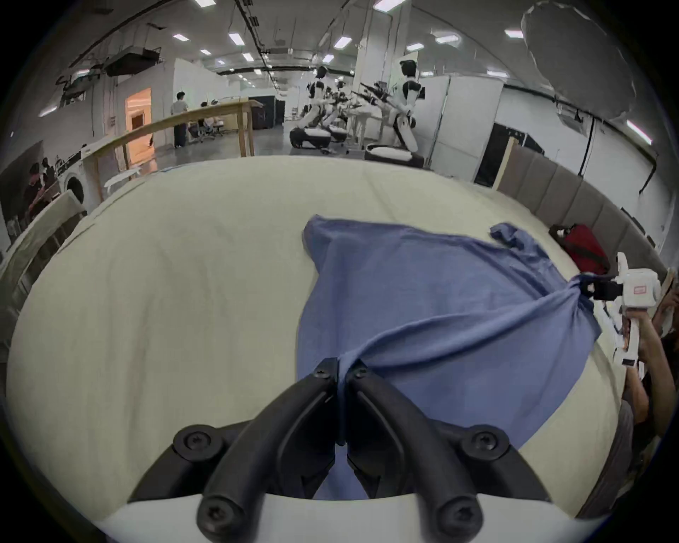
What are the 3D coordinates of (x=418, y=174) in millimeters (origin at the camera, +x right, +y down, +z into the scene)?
(322, -401, 720)

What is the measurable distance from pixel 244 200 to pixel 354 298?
0.969ft

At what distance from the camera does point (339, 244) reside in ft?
0.783

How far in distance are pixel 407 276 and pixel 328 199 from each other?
0.788 feet

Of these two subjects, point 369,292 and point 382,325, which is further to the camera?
point 369,292

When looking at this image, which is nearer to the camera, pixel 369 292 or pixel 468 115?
pixel 369 292

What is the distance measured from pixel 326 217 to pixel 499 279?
29.0cm

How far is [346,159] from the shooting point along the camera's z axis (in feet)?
2.332

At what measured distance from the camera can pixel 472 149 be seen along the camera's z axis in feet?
6.433

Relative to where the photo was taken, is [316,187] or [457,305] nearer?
[457,305]

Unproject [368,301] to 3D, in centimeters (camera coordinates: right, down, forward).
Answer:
(2.7, 2.7, 18.6)

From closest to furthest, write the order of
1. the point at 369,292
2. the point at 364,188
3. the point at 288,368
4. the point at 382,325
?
the point at 288,368, the point at 382,325, the point at 369,292, the point at 364,188

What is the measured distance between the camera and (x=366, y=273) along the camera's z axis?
21.1cm

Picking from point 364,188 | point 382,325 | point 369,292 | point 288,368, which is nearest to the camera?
point 288,368

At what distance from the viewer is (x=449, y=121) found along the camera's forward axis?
215.1cm

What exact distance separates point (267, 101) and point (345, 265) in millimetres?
8116

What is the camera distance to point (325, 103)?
2495mm

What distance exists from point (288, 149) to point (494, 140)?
4.125 meters

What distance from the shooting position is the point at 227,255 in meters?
0.225

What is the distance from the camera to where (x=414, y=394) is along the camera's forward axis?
0.423 ft

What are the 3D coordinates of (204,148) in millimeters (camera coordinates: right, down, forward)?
(-3328, -3047, 3588)

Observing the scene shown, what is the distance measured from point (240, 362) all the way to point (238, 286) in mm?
85

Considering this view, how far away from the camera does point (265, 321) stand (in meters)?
0.166
